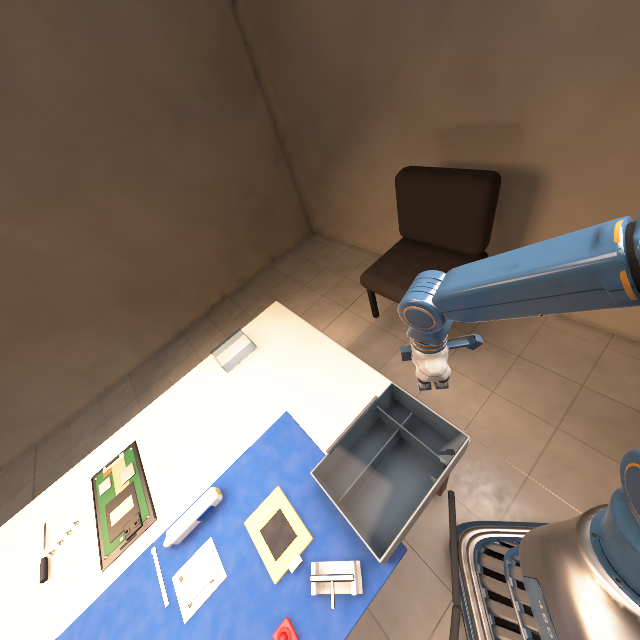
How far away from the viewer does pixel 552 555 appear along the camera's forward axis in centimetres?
45.4

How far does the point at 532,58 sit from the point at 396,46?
0.668 meters

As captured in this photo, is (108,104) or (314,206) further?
(314,206)

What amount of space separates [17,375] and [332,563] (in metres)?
2.761

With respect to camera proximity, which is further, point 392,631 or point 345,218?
point 345,218

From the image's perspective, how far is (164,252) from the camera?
2357 millimetres

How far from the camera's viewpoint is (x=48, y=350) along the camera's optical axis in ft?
6.972

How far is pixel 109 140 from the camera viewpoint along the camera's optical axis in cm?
184.6

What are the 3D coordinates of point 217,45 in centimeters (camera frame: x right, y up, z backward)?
(-77.0, 206.2, -199.7)

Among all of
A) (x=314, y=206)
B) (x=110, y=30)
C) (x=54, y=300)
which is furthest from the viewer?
(x=314, y=206)

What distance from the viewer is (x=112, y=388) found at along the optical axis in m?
2.527

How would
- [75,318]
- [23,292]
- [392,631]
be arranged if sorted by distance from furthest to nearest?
1. [75,318]
2. [23,292]
3. [392,631]

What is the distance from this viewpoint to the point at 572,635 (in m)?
0.402

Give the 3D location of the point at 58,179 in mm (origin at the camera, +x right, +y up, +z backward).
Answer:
(-1743, 936, -1771)

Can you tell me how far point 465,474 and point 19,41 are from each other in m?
3.312

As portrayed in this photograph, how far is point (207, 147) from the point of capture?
2230 millimetres

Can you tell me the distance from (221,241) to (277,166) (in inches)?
37.20

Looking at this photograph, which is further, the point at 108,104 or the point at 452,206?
the point at 108,104

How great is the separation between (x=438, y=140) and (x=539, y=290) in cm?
170.4

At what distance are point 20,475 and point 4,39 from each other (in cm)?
296.9

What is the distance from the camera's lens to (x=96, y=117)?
1.762 m

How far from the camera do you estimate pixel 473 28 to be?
1140mm

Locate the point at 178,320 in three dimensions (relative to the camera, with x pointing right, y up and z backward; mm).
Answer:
(-1437, -5, -2699)
